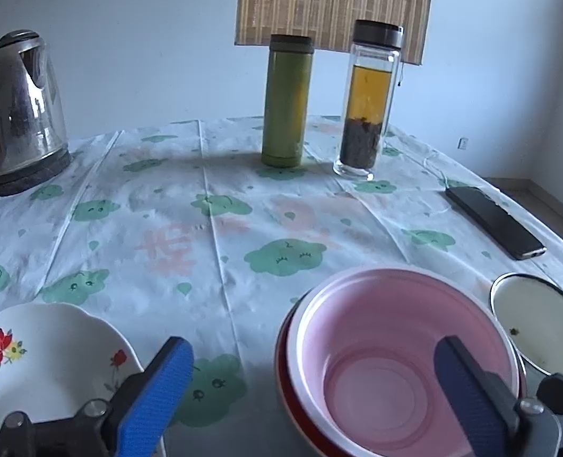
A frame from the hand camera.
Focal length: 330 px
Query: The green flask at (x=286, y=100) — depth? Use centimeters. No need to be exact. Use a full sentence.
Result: The range from the camera to the green flask at (x=286, y=100) is 41 cm.
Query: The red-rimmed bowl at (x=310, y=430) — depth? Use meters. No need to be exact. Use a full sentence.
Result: The estimated depth of the red-rimmed bowl at (x=310, y=430) from the camera is 0.10 m.
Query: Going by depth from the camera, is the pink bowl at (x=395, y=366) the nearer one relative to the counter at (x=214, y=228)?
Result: yes
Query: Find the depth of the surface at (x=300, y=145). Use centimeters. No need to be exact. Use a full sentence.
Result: The estimated depth of the surface at (x=300, y=145) from the camera is 45 cm.
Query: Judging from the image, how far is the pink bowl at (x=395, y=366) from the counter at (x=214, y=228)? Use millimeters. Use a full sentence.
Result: Going straight from the pink bowl at (x=395, y=366) to the counter at (x=214, y=228) covers 208 mm.
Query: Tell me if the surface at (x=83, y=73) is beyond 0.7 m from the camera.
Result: yes
